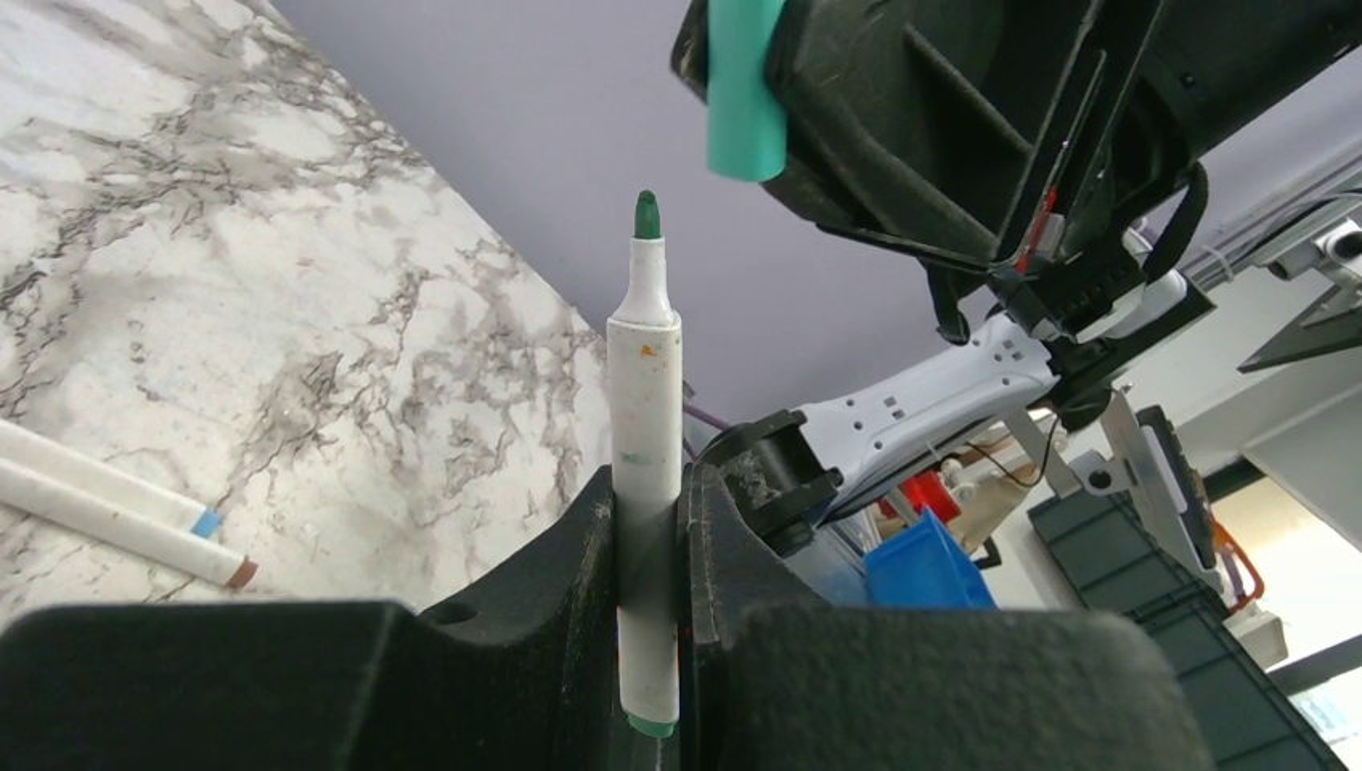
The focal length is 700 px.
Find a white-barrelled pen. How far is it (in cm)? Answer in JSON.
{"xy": [644, 322], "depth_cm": 11.1}
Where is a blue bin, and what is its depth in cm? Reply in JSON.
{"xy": [924, 574], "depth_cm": 84.8}
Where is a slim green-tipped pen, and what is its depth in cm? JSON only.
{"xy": [644, 209], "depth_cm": 11.1}
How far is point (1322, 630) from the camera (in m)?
2.079
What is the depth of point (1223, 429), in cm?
257.0
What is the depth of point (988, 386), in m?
0.476
